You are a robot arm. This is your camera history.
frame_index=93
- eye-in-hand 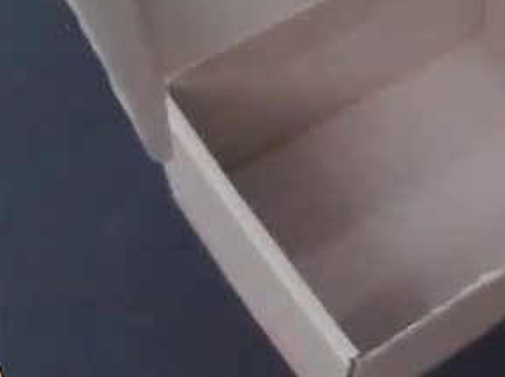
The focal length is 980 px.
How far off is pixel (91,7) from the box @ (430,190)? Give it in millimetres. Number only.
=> 217
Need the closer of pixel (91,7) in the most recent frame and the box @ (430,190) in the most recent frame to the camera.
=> pixel (91,7) in the most recent frame
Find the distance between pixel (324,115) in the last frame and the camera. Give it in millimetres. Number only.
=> 443
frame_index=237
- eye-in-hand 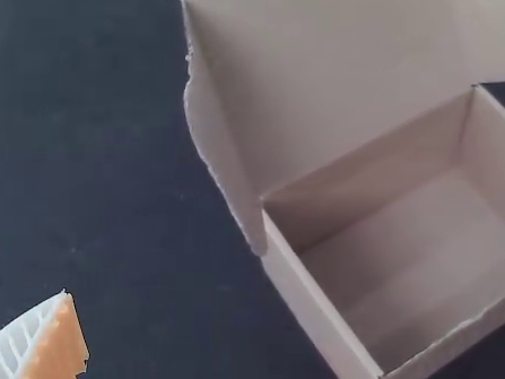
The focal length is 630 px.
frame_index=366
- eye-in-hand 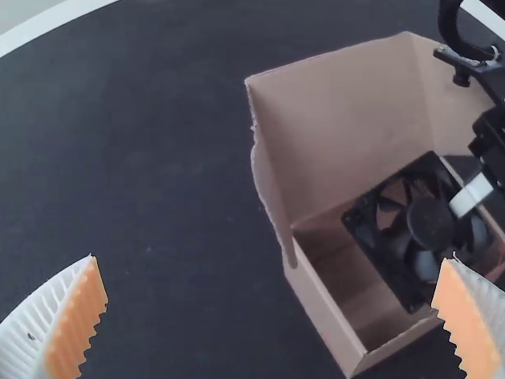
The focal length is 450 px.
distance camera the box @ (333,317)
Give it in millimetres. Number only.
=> 323
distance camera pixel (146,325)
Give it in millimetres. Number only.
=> 412
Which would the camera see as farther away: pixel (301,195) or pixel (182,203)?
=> pixel (182,203)
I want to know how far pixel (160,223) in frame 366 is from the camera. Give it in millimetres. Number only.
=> 484
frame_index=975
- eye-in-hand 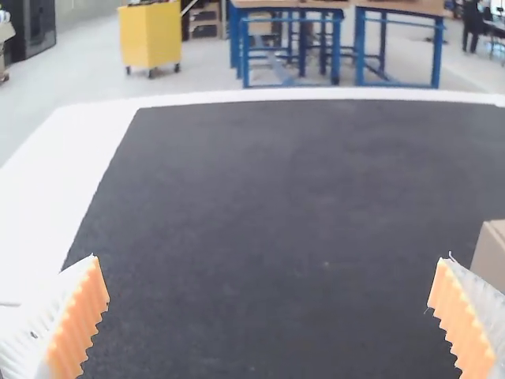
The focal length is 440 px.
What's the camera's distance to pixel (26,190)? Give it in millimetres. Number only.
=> 595
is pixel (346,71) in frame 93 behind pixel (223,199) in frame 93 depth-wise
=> yep
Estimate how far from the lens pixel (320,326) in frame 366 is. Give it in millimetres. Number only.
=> 379
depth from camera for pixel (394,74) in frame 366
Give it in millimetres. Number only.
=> 353
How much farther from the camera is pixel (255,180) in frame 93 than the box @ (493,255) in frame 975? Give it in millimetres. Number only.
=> 117
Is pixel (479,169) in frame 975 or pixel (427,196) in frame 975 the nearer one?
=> pixel (427,196) in frame 975
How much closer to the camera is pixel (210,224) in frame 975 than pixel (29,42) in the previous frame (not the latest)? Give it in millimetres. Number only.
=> 263
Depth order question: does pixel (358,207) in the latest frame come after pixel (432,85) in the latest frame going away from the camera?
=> nope
